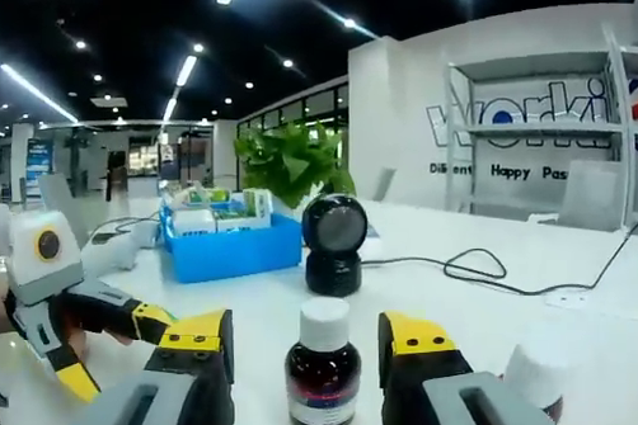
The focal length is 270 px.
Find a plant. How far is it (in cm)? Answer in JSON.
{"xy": [285, 164], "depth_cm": 68.5}
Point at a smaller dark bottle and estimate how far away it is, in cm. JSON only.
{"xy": [322, 367], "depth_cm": 12.4}
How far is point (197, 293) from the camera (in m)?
0.335
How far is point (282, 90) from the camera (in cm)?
547.3
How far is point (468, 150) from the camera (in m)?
2.330
